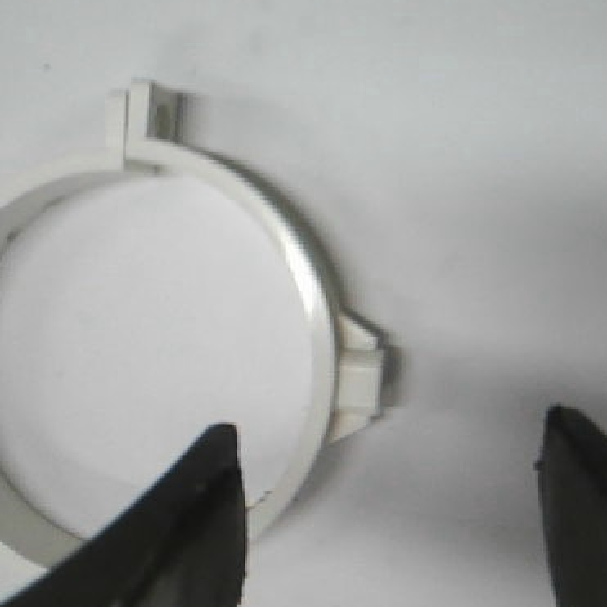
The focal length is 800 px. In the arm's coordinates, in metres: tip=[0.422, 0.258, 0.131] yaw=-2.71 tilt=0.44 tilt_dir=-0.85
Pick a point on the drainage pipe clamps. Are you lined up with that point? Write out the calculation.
Drainage pipe clamps: pixel (133, 360)
Going straight down, the gripper lands at: (456, 396)
Gap right in the picture ≈ -0.093 m
Gap up in the picture ≈ 0.011 m
Picture right, in the arm's axes = (cos(yaw), sin(yaw)) = (cos(-2.71), sin(-2.71)) = (-0.908, -0.418)
Picture up, in the arm's axes = (-sin(yaw), cos(yaw)) = (0.418, -0.908)
Move = gap right × picture right + gap up × picture up = -0.093 × (-0.908, -0.418) + 0.011 × (0.418, -0.908) = (0.089, 0.029) m
New position = tip + move = (0.422, 0.258) + (0.089, 0.029) = (0.511, 0.287) m
Distance to move = √(0.089² + 0.029²) = 0.094 m
Lined up (within 0.02 m)? 0.094 ≥ 0.02, so no
